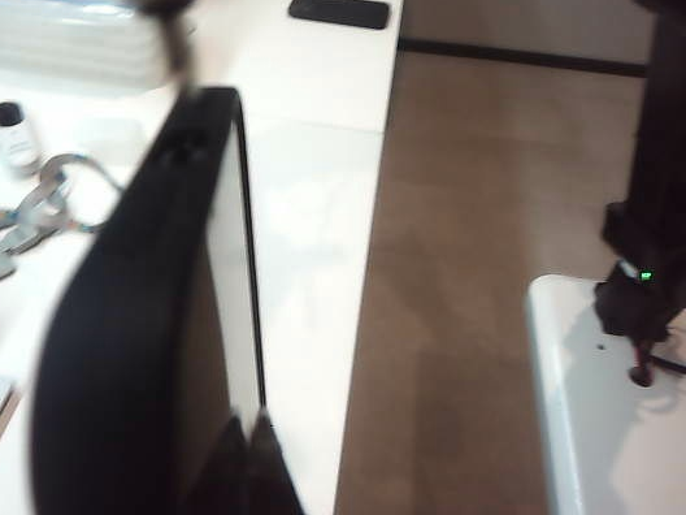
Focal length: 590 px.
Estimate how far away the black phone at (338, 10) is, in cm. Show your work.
True size ≈ 16.4 cm
Endpoints: (290, 4), (387, 16)
Size in the image = sqrt((387 - 290)^2 + (16 - 4)^2) = 98 px
Distance from the camera = focal length * true size / size in the image = 590 * 16.4 / 98 = 98.7 cm
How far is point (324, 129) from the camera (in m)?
0.758
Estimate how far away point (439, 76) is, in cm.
230.9
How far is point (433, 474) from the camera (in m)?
1.195
